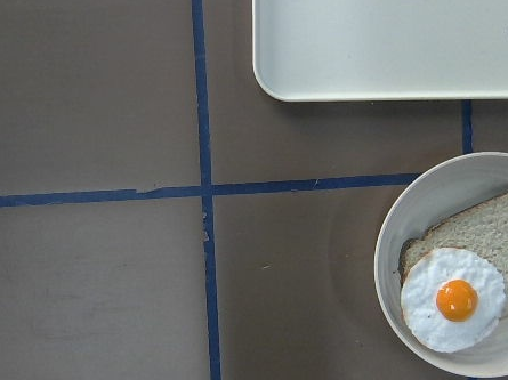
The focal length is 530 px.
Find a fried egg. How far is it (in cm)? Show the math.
Pixel: (452, 294)
Edge pixels: (428, 347), (475, 253)
Span in the image = √((475 - 428)² + (347 - 253)²) = 105 px
True span ≈ 9.2 cm
Depth = focal length · true span / span in the image = 530 · 9.2 / 105 = 46.4 cm
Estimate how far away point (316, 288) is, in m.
0.49
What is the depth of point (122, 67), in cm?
48.3
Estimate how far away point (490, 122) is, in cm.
48.5
